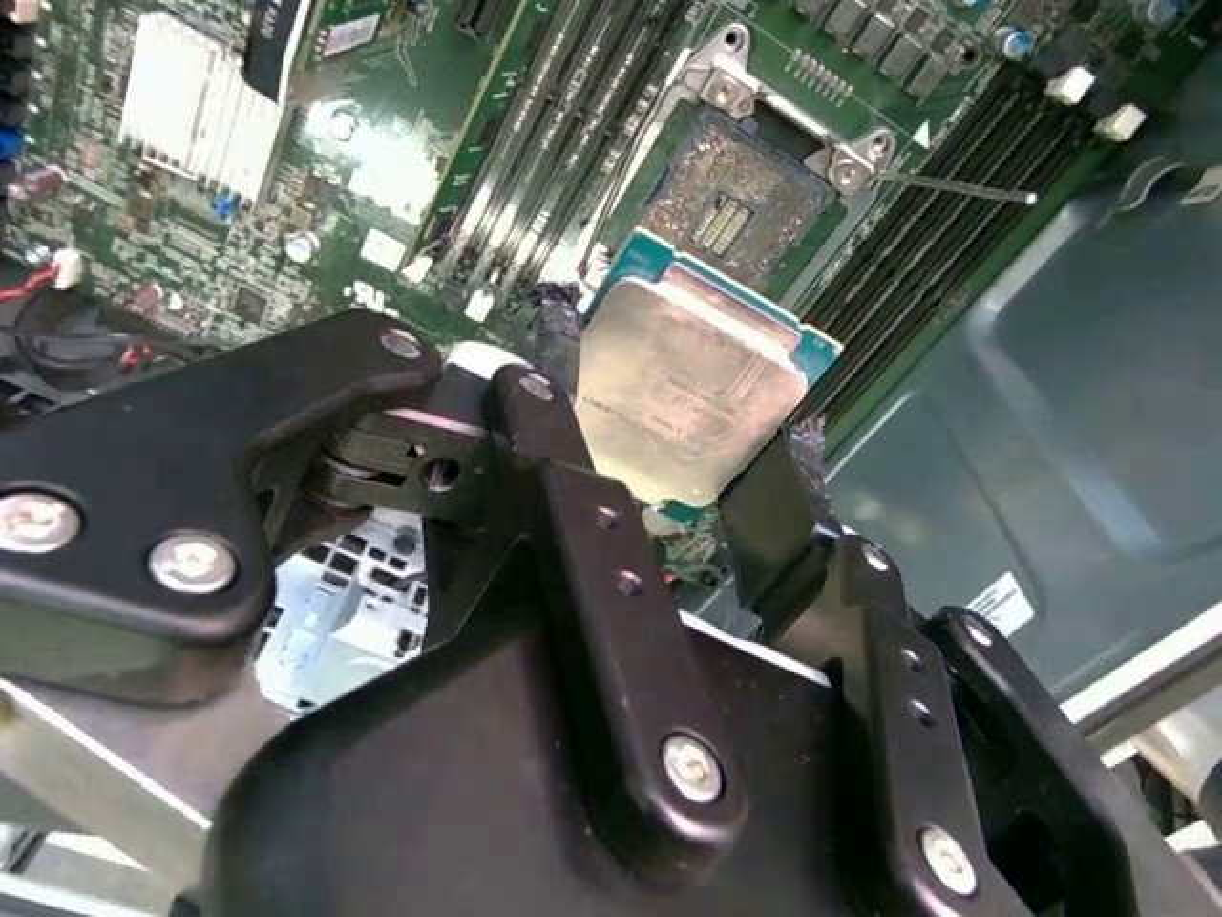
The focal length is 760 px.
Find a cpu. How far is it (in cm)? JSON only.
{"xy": [697, 383], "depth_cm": 14.2}
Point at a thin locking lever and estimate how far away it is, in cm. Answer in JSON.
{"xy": [967, 190], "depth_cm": 23.3}
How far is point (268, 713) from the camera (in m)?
0.064
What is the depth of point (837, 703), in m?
0.090
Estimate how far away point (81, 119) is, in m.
0.242
